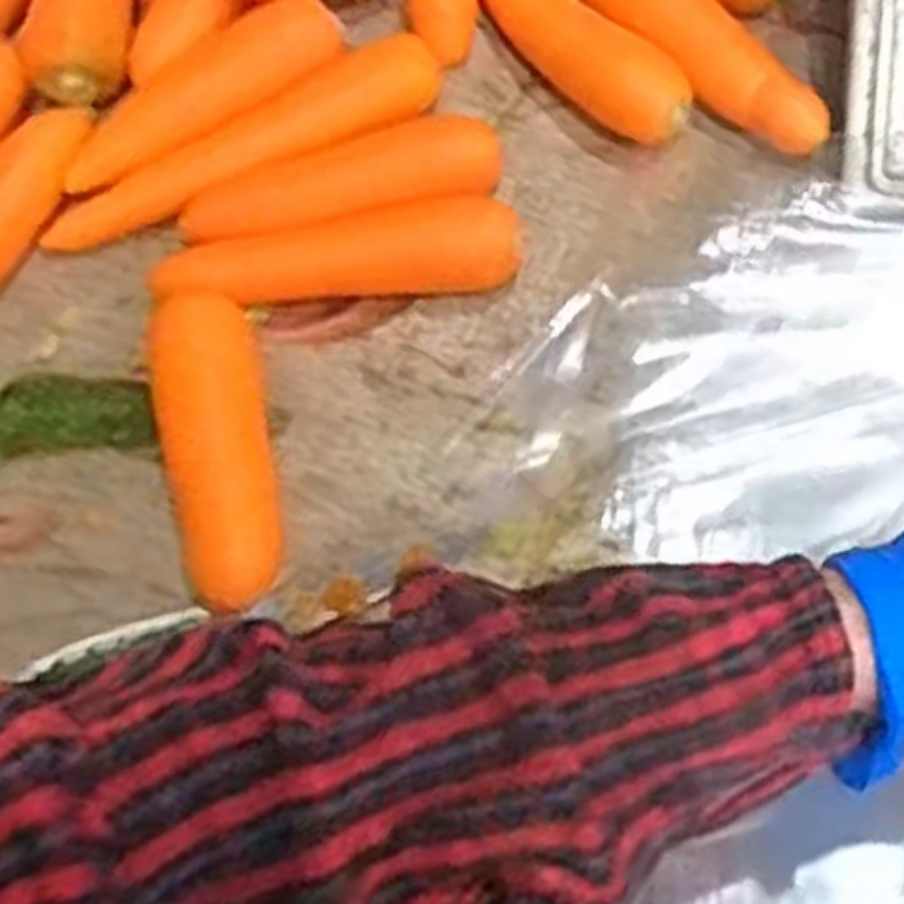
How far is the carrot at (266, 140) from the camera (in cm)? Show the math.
Opposite edges: (41, 239), (441, 69)
Actual size ~ 19.3 cm
Size in the image = sqrt((441 - 41)**2 + (239 - 69)**2) = 435 px
Focal length ~ 1370 px
Distance from the camera = focal length * actual size / size in the image = 1370 * 19.3 / 435 = 60.8 cm
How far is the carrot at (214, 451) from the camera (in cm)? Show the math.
Opposite edges: (194, 291), (239, 611)
Actual size ~ 12.6 cm
Size in the image = sqrt((239 - 194)**2 + (611 - 291)**2) = 323 px
Distance from the camera = focal length * actual size / size in the image = 1370 * 12.6 / 323 = 53.4 cm
